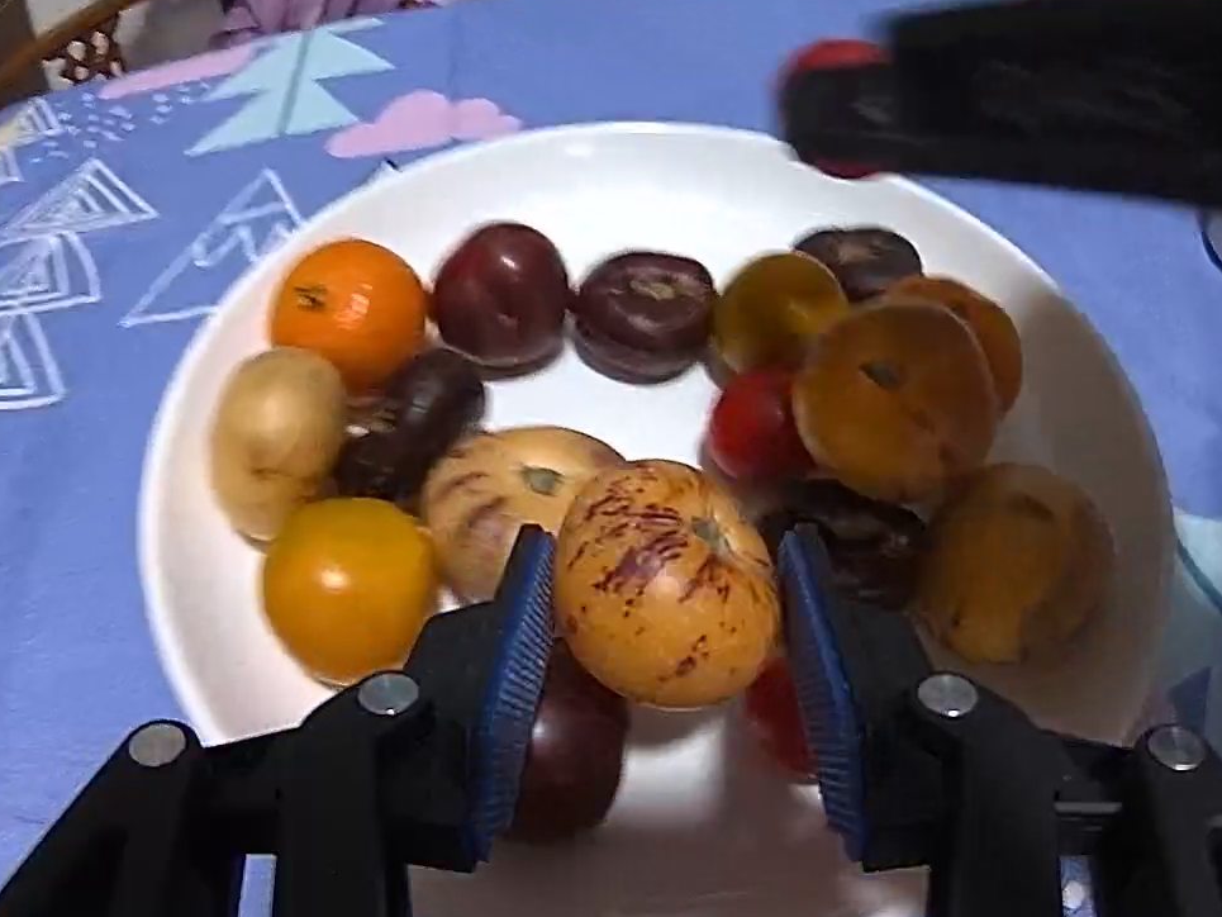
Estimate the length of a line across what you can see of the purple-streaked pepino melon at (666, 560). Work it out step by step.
Physical size ≈ 3.9 cm
Opposite edges: (666, 461), (666, 708)
Apparent size = 708 - 461 = 247 px
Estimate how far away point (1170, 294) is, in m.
0.28
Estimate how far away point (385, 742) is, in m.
0.07
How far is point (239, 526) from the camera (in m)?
0.16
